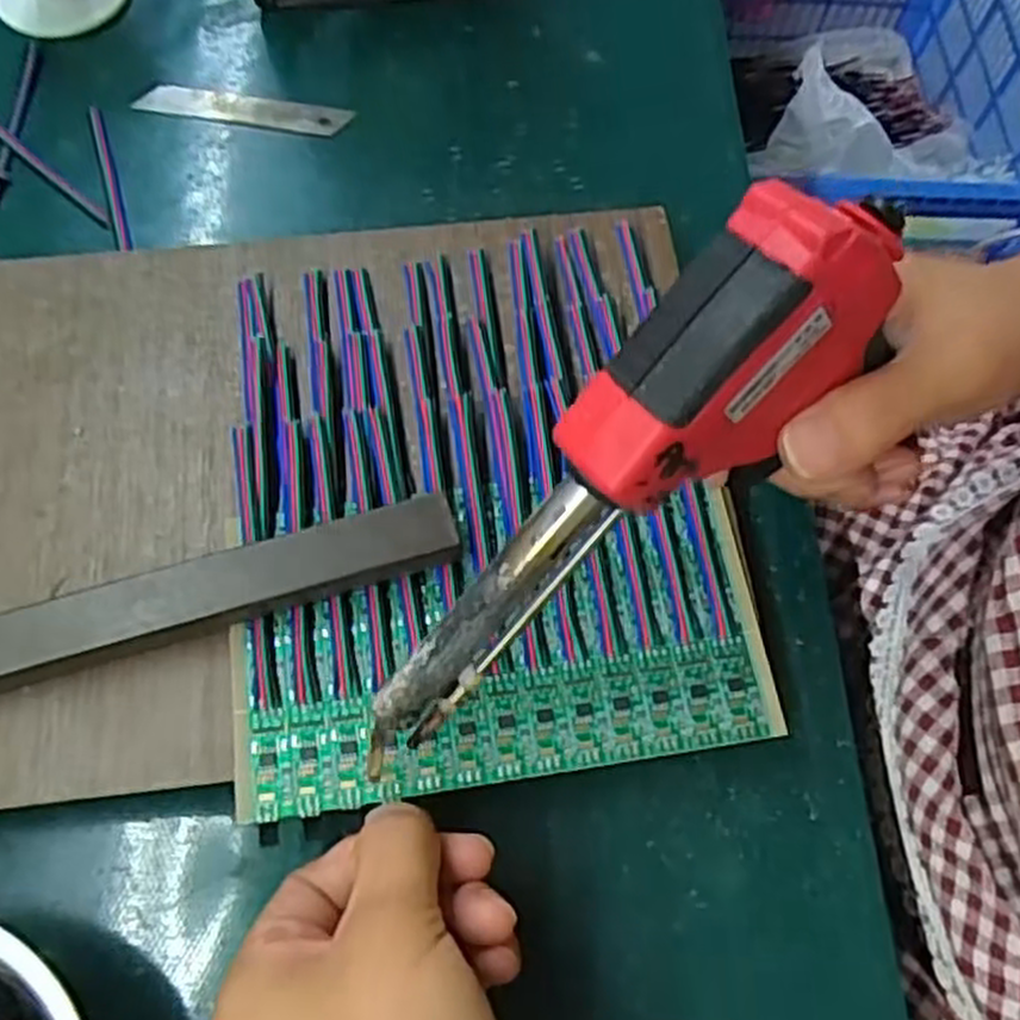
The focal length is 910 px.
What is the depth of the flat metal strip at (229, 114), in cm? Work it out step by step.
Endpoints: (142, 95), (346, 125)
Physical span ≈ 9.8 cm
Span in the image = √((346 − 142)² + (125 − 95)²) = 206 px
Depth = focal length × physical span ÷ span in the image = 910 × 9.8 ÷ 206 = 43.3 cm
